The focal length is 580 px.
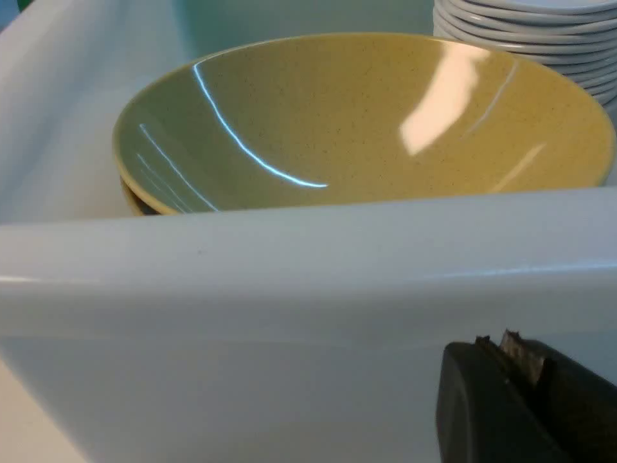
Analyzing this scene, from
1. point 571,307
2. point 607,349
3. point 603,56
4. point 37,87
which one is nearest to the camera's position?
point 571,307

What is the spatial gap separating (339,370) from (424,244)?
60mm

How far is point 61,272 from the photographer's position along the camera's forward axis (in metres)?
0.118

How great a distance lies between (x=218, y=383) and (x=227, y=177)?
0.162m

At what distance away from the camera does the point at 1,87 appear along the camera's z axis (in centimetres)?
21.3

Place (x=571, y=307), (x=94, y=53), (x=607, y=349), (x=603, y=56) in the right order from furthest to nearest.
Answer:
(x=603, y=56) > (x=94, y=53) > (x=607, y=349) > (x=571, y=307)

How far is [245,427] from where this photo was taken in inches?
7.53

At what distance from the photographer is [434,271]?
0.118 metres

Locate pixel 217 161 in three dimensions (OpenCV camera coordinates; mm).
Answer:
(-50, -38, 314)

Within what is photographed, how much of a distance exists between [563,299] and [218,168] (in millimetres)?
223

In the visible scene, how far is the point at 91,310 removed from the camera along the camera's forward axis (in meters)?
0.117

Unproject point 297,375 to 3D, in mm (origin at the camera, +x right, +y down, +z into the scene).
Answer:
(-3, 42, 170)

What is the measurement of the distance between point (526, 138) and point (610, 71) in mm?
140

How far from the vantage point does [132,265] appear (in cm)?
11.9

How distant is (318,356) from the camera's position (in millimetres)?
164

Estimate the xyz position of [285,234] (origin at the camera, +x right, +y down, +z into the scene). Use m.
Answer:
(-0.005, 0.001, 0.125)

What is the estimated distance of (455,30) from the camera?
397 millimetres

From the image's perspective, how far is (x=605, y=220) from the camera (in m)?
0.127

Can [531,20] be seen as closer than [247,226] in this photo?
No

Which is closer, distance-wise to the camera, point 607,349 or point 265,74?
point 607,349

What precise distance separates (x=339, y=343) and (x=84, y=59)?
24.0 centimetres

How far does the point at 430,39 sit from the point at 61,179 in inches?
8.67

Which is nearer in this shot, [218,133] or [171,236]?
[171,236]
